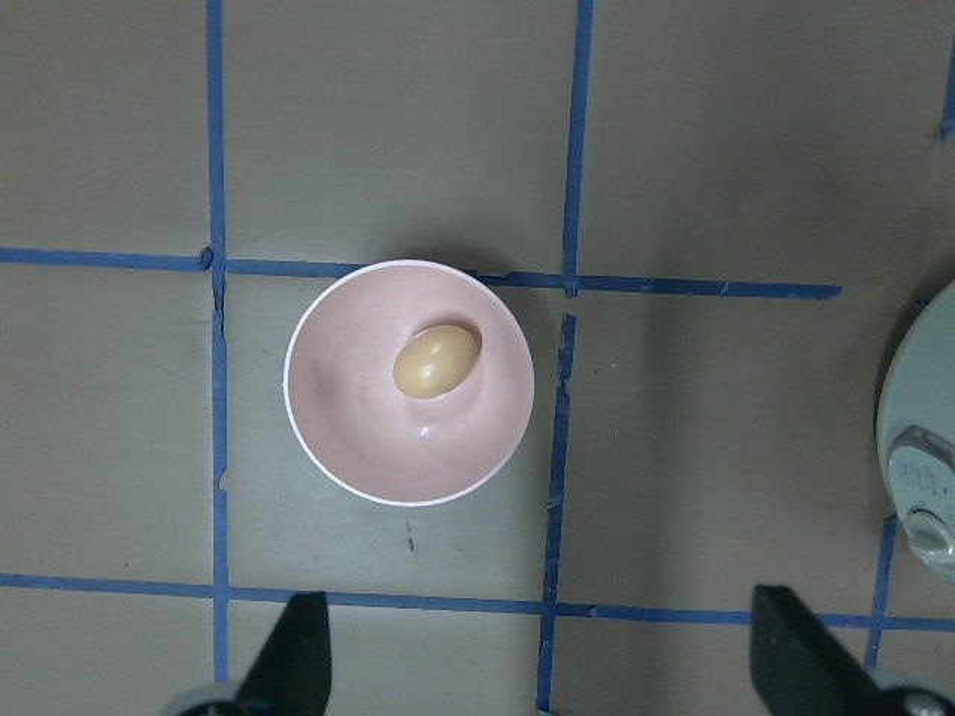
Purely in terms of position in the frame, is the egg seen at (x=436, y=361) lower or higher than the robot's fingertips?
higher
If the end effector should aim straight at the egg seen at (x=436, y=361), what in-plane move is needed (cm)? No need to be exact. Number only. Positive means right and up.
-4, 3
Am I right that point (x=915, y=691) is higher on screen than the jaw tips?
no
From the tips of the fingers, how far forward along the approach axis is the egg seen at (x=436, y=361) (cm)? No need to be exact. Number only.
29
